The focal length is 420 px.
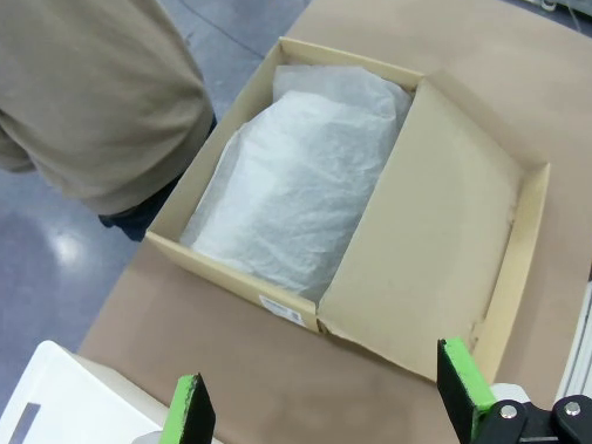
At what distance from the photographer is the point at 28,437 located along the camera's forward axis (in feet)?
1.268

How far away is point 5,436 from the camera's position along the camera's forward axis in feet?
1.176

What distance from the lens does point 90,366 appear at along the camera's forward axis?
0.414 m

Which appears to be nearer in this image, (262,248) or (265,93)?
(262,248)

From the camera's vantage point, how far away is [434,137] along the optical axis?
467mm

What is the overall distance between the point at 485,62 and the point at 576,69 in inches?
7.34

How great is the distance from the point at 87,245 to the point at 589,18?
2.958m

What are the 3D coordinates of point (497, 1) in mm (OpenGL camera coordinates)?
(402, 448, -708)

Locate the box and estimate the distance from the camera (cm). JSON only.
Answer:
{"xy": [253, 287], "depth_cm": 40.4}

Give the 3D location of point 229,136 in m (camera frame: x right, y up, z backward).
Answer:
(-0.082, 0.106, -0.510)

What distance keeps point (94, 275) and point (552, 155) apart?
1592 mm

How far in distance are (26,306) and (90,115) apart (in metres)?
1.448

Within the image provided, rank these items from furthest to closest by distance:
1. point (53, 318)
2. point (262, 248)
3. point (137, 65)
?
point (53, 318)
point (137, 65)
point (262, 248)

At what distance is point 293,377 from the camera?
481mm

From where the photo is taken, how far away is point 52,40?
415mm

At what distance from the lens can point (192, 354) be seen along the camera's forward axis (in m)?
0.505

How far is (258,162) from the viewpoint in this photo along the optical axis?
474 mm

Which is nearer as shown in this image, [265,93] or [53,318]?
[265,93]
